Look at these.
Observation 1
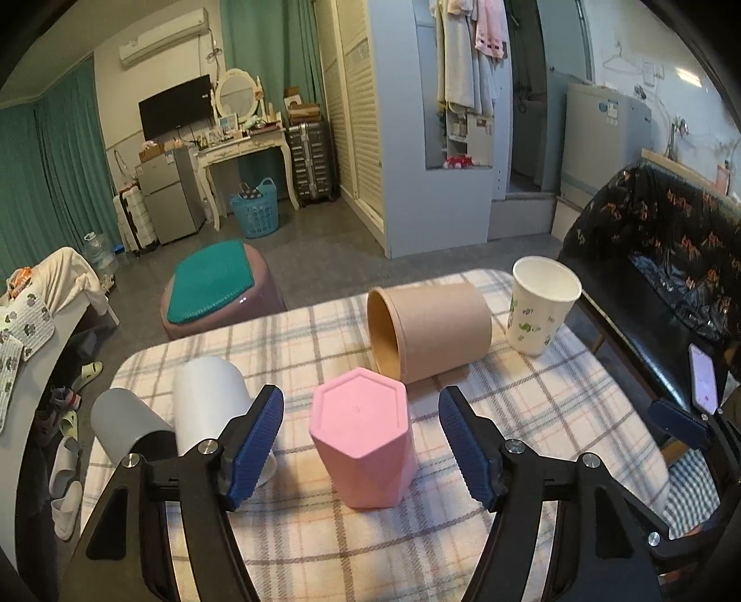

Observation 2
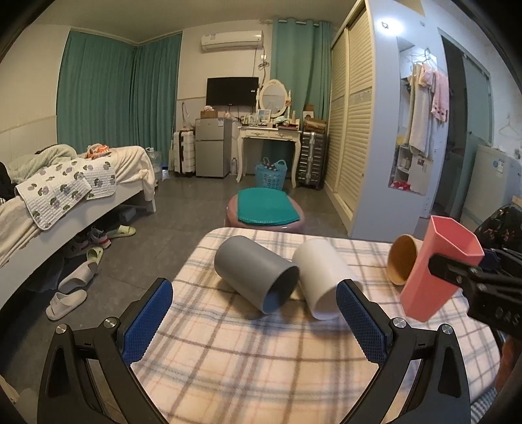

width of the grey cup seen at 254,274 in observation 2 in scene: 6.6cm
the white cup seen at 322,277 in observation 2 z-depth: 21.5cm
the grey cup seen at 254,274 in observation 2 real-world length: 11.6cm
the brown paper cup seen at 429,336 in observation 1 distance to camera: 20.5cm
